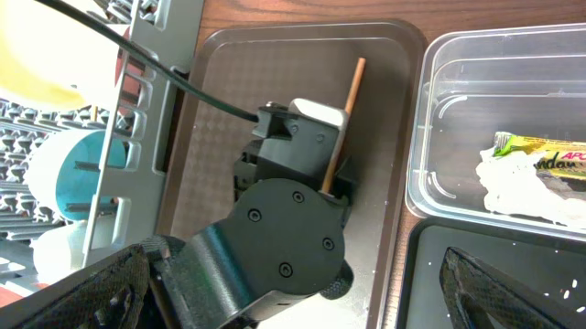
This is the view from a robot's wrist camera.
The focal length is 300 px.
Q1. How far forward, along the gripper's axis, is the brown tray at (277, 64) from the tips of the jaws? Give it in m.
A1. 0.324

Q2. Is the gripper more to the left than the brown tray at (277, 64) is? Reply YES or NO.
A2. NO

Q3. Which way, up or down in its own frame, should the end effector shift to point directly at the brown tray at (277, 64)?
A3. up

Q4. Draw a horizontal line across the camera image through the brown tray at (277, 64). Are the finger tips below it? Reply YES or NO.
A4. YES

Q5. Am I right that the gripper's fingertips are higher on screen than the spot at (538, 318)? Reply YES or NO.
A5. YES

